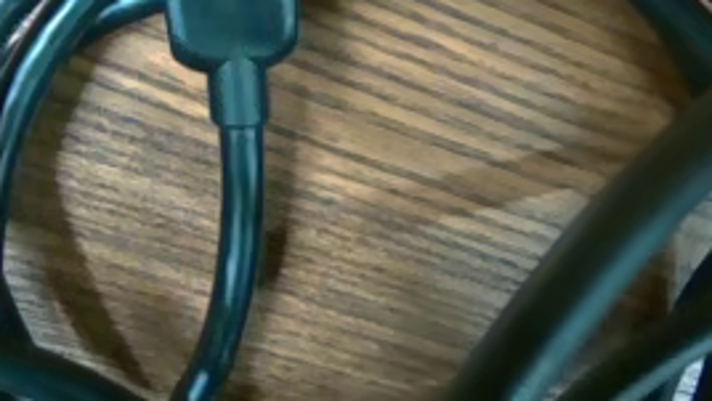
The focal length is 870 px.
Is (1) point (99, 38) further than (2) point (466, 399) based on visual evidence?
Yes

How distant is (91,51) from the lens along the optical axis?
0.379 ft

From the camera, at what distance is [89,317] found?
0.123 meters

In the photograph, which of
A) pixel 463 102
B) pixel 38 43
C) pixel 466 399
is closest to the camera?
pixel 466 399

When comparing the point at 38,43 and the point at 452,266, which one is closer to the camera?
the point at 38,43

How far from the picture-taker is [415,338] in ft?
0.435

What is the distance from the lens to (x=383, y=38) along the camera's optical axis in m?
0.122

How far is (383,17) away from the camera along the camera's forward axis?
12.1cm

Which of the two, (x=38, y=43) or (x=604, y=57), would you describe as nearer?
(x=38, y=43)

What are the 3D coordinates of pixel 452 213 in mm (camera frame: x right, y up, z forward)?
(14, -2, 129)

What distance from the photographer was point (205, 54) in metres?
0.101

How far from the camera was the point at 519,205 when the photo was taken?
0.131 meters

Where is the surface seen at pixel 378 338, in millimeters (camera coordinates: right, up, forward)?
(3, -21, 132)

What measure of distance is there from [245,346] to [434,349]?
0.029m

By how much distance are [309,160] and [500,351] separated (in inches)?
2.31

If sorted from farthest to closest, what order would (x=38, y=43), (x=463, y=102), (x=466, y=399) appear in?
(x=463, y=102)
(x=38, y=43)
(x=466, y=399)

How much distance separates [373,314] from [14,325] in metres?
0.051

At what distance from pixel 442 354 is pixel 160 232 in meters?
0.047

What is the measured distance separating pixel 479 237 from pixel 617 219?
0.059 metres

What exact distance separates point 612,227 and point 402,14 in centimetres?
5.9

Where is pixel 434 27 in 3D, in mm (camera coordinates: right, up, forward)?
(11, 24, 123)

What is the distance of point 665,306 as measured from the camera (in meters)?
0.138

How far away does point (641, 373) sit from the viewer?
9.9 centimetres
